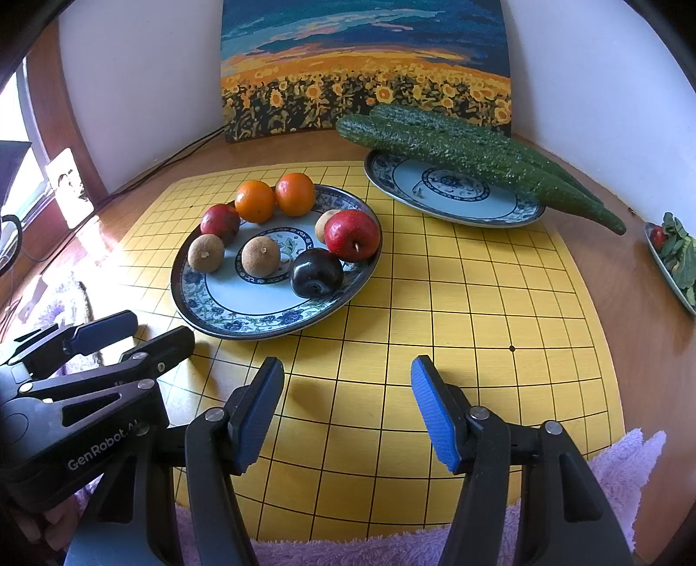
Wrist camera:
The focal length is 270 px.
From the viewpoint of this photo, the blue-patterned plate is 6 inches away.
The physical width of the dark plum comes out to 1 inch.
